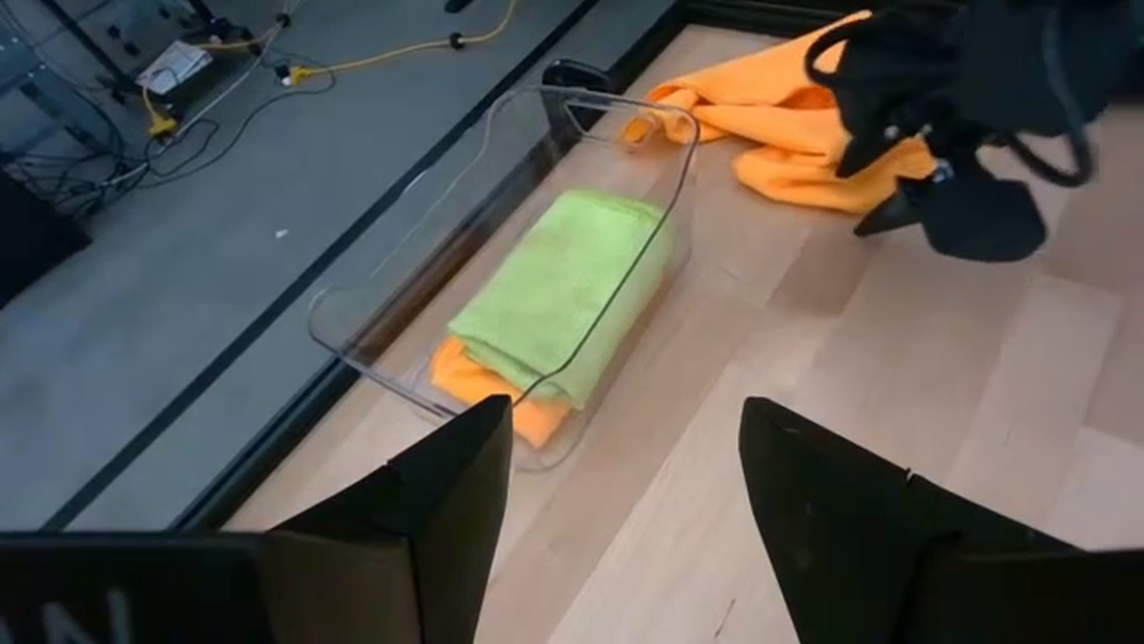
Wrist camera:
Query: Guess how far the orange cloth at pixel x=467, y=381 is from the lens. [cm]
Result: I'd estimate 39.1 centimetres.
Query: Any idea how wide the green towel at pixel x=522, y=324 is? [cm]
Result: About 10.2 centimetres across.
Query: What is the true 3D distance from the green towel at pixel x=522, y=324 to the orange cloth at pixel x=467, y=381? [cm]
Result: That's roughly 5.5 centimetres.
